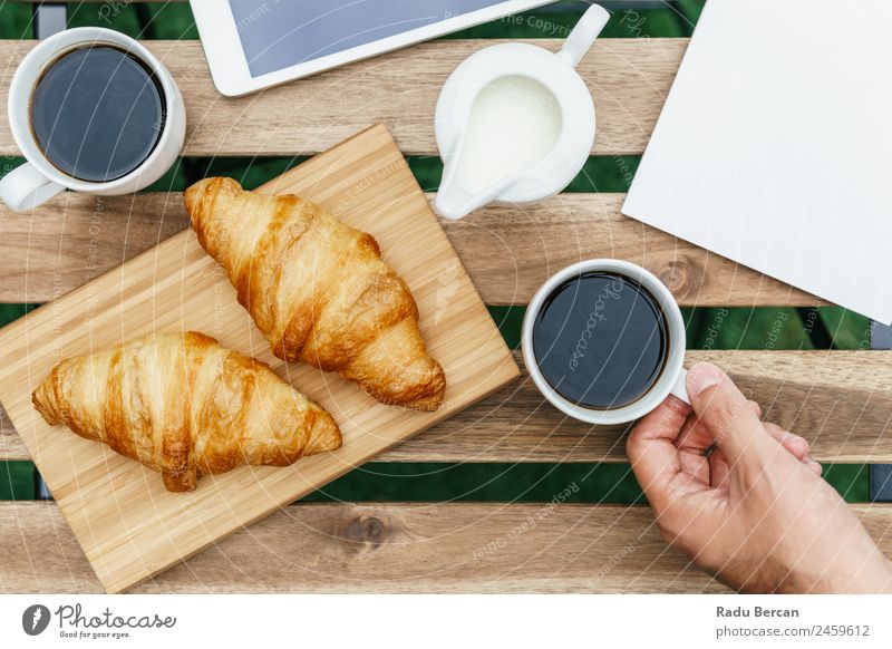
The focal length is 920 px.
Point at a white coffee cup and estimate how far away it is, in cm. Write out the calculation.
Location: (671, 359)
Endpoints: (551, 279), (687, 402)
Apparent span = √((687 − 551)² + (402 − 279)²) = 183 px
Physical span ≈ 8.6 cm
Distance = focal length × physical span ÷ apparent span = 920 × 8.6 ÷ 183 = 43.2 cm
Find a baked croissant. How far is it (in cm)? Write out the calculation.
Location: (185, 407)
Endpoints: (40, 385), (339, 432)
Apparent span = √((339 − 40)² + (432 − 385)²) = 303 px
Physical span ≈ 14.3 cm
Distance = focal length × physical span ÷ apparent span = 920 × 14.3 ÷ 303 = 43.4 cm
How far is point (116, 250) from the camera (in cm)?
47.7
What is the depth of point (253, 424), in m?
0.437
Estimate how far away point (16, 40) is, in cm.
47.5
